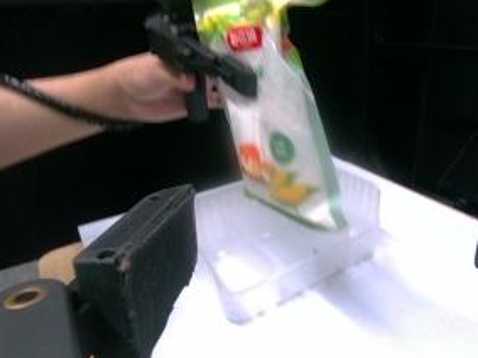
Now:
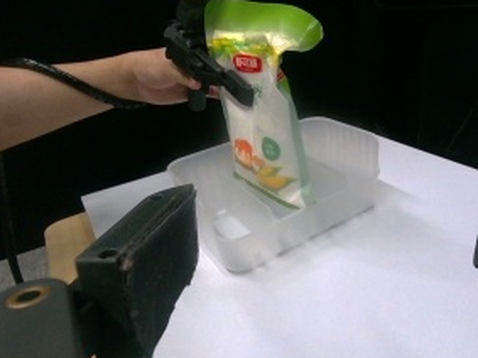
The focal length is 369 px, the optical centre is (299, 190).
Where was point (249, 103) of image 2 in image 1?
moved
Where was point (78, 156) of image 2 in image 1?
[73, 173]
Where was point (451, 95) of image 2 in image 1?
[446, 129]
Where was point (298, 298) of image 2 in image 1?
[297, 352]
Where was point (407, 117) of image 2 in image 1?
[403, 148]
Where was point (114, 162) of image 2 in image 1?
[108, 181]
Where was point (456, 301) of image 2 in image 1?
out of view
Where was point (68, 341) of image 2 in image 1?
on the gripper
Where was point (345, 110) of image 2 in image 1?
[341, 138]
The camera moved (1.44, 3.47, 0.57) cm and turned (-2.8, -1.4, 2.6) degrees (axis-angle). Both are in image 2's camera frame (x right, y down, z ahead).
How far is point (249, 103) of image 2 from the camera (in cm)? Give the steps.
In image 1: it moved, so can't triangulate
Estimated depth: about 38.5 cm
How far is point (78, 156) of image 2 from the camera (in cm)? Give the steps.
In image 1: (73, 173)
Lens distortion: small
Corrected for the turn = (73, 173) rotated by (2.8, 1.4, -2.6) degrees = (84, 165)
Parallax in y = 165 - 156 = 9 px, too small to triangulate
Estimated depth: about 131.4 cm
